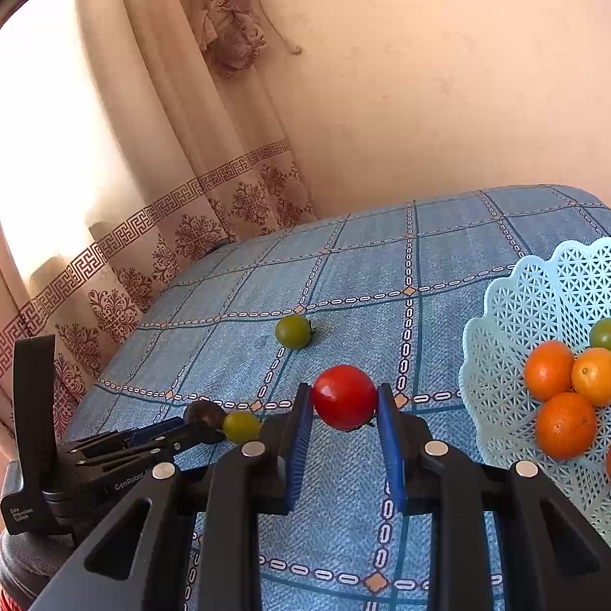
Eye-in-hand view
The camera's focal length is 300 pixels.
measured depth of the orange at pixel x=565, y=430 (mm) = 115
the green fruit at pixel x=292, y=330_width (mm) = 35
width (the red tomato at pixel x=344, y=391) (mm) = 26
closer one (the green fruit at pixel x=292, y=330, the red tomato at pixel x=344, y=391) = red tomato
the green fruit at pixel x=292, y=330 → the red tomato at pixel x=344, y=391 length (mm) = 171
